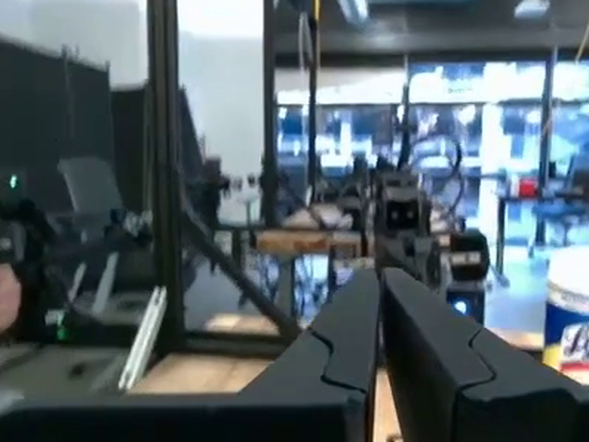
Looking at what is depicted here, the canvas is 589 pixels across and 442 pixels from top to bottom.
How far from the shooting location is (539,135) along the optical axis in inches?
163.56

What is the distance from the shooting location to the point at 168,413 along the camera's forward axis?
0.035 meters

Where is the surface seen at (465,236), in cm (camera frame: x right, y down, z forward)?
(20.2, 1.8, 55.5)

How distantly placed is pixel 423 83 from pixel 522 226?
158.1 cm

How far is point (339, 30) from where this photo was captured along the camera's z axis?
14.671 ft

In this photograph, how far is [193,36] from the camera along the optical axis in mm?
3774

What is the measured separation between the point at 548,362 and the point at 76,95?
146.82 inches

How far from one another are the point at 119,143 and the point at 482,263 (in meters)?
3.645

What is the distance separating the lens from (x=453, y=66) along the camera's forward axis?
4.254m

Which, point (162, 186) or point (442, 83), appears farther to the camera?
point (442, 83)

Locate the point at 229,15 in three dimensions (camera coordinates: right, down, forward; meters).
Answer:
(-0.485, -1.563, 3.693)

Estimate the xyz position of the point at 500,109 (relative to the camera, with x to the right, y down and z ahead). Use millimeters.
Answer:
(1879, -1019, 4205)

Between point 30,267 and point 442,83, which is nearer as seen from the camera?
point 30,267

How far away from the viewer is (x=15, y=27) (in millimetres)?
3708

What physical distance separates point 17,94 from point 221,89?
133.0 centimetres

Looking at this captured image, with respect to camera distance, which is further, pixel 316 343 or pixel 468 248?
pixel 468 248

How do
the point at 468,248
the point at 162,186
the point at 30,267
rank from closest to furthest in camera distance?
1. the point at 468,248
2. the point at 162,186
3. the point at 30,267

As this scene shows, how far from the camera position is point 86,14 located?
379.2cm

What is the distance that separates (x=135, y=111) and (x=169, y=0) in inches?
129.09

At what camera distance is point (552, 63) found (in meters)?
4.026

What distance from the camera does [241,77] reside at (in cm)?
369.0

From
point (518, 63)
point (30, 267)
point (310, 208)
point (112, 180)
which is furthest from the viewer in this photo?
point (518, 63)

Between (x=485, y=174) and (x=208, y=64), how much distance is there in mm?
2597
